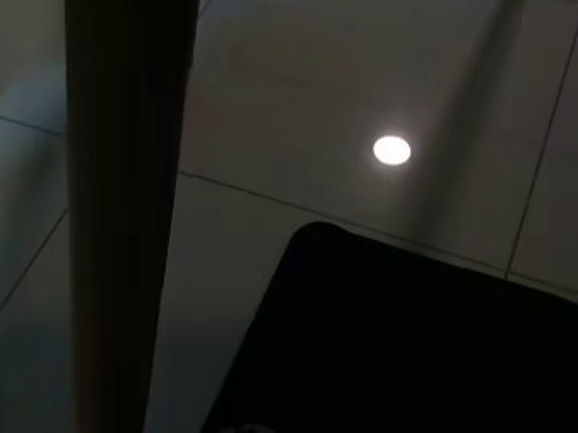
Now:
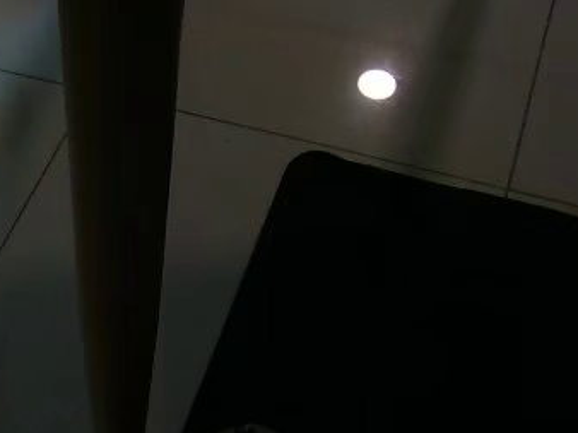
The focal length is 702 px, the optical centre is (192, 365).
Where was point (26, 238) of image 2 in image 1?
[34, 288]
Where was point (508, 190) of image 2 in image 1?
[508, 272]
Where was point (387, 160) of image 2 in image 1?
[391, 235]
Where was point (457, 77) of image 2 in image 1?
[463, 159]
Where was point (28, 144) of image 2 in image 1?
[43, 197]
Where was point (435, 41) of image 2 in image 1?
[444, 123]
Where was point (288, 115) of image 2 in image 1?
[297, 185]
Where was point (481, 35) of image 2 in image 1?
[489, 120]
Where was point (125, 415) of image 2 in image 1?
out of view
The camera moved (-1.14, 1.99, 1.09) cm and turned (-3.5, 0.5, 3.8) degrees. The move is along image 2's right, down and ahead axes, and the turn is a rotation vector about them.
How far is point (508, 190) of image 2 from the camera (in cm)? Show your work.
Match in image 1: (508, 272)
Lens distortion: small
Corrected for the turn = (508, 272) rotated by (3.5, -0.5, -3.8) degrees = (496, 208)
Parallax in y = 208 − 190 = 18 px
Pixels from centre = 208 − 365 = -157 px
Depth = (focal length × move down − pixels from centre × move ahead) / parallax = (702 × 1.99 − (-157) × 1.09) / 18 = (1396.98 − (-171.13)) / 18 = 1568.11 / 18 = 87.1 cm
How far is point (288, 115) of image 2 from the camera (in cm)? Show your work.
Match in image 1: (297, 185)
Lens distortion: small
Corrected for the turn = (297, 185) rotated by (3.5, -0.5, -3.8) degrees = (279, 132)
Parallax in y = 132 − 115 = 17 px
Pixels from centre = 132 − 365 = -233 px
Depth = (focal length × move down − pixels from centre × move ahead) / parallax = (702 × 1.99 − (-233) × 1.09) / 17 = (1396.98 − (-253.97)) / 17 = 1650.95 / 17 = 97.1 cm
